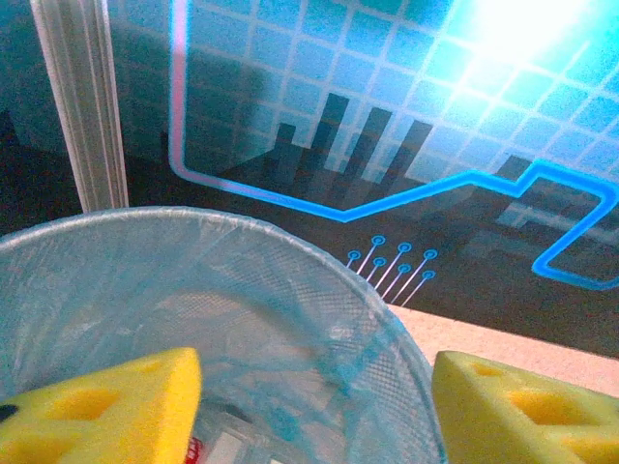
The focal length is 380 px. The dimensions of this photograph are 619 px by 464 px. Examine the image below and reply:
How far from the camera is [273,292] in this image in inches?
10.01

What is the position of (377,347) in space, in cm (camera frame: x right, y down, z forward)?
(4.1, 6.9, 22.4)

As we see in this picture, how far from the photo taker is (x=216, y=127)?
0.387 metres

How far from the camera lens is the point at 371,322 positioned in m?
0.226

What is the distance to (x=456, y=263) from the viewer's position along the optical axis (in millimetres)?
503

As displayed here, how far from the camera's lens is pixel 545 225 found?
44.0cm

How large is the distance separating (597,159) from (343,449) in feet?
1.191

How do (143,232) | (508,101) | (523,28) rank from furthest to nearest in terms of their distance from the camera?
(508,101) > (523,28) > (143,232)

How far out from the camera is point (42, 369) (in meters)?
0.220

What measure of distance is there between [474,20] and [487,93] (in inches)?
2.60

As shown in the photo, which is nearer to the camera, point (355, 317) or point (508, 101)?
point (355, 317)

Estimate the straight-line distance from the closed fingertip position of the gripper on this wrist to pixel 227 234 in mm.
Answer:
146

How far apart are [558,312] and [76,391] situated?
2.129 ft

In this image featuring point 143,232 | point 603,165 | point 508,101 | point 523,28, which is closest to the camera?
point 143,232

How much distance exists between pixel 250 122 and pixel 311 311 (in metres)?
0.217

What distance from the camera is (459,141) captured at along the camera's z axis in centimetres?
37.3

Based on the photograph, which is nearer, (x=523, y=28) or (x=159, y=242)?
(x=159, y=242)

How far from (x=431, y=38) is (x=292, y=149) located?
0.166 metres

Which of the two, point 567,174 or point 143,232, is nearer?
point 143,232

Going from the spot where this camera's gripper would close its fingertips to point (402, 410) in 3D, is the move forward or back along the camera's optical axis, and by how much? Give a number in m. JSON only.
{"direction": "forward", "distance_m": 0.116}

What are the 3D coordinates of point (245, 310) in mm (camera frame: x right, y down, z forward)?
(-47, 58, 275)

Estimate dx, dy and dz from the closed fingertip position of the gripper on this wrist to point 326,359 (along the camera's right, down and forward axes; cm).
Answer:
(1.0, 5.4, 16.7)

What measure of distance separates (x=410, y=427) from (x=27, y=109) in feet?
1.195

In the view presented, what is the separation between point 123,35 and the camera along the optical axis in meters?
0.326

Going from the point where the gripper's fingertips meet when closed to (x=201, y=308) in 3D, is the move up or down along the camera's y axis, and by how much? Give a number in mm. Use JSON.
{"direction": "down", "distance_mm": 23}

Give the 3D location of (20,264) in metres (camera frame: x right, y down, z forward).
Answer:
(-0.143, 0.016, 0.185)

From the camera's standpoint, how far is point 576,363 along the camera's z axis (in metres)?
0.604
